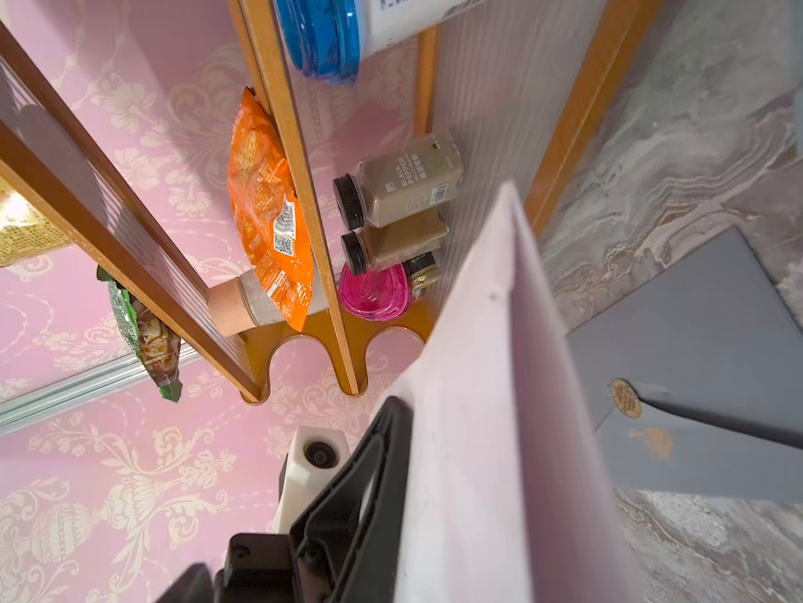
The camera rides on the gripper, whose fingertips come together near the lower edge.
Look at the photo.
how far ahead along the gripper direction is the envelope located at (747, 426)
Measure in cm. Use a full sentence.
Looking down the gripper's axis, the fingertips are behind the envelope located at (747, 426) by 9 cm.
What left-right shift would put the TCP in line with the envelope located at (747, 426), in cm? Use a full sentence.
The left/right displacement of the envelope located at (747, 426) relative to the tool tip is 18 cm to the right.
